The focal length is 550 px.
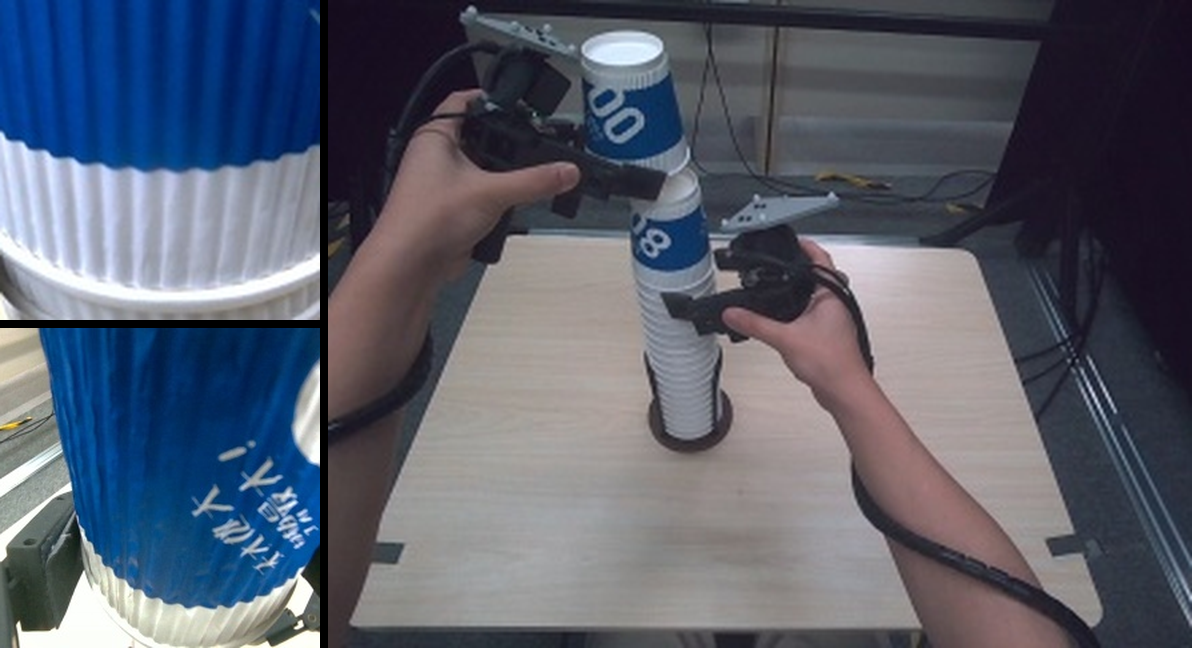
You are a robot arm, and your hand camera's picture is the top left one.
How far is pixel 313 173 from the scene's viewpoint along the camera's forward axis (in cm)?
5.9

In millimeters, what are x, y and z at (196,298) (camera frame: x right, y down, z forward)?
(4, 16, 62)

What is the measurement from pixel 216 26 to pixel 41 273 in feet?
0.119

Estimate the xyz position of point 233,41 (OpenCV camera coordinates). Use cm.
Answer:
(0.6, -1.0, 4.8)

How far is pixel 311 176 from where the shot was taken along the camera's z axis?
59 mm

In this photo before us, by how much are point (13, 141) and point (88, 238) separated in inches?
0.53

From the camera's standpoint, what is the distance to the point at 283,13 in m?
0.048

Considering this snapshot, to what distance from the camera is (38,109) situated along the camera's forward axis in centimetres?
5.4

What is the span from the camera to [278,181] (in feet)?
0.187

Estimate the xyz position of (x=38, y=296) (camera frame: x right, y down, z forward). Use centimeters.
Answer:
(-1.6, 1.8, 7.0)

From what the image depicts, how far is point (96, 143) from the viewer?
0.054 meters

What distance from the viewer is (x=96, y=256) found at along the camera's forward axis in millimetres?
61

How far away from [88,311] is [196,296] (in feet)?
0.047

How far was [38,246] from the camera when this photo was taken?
65mm

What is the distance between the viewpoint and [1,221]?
6.8 centimetres

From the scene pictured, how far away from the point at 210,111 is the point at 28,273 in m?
0.032

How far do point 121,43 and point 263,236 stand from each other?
27mm
